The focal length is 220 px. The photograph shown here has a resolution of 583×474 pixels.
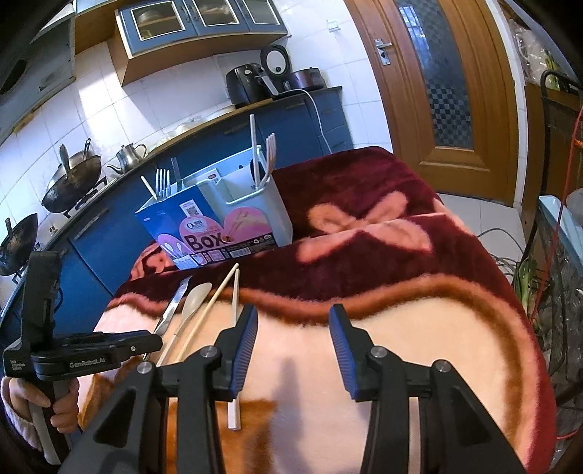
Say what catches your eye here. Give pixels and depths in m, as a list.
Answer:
- white chopstick (235, 299): 0.212 m
- box (234, 219): 0.240 m
- kitchen counter (109, 197): 0.501 m

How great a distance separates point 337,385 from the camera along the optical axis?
0.398ft

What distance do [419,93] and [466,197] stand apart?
70.7cm

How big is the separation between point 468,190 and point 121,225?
1.746m

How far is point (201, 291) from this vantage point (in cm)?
24.2

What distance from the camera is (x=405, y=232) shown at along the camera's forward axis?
0.208 meters

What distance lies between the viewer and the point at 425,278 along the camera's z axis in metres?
0.159

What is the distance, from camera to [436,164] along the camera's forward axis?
109.9 centimetres

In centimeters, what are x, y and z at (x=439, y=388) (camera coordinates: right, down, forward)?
(5.1, 4.7, 5.4)

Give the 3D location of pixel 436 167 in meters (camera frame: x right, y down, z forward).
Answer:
(0.901, -0.535, 1.106)

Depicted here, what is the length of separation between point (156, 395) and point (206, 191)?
0.200m

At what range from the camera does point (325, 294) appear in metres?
0.188

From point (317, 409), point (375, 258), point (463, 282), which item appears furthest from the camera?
point (375, 258)

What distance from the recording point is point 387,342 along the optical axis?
0.437ft

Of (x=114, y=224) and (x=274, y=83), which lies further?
(x=274, y=83)

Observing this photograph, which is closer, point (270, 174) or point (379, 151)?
point (270, 174)

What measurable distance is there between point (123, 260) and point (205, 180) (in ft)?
1.958

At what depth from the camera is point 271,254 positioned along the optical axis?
0.847 feet
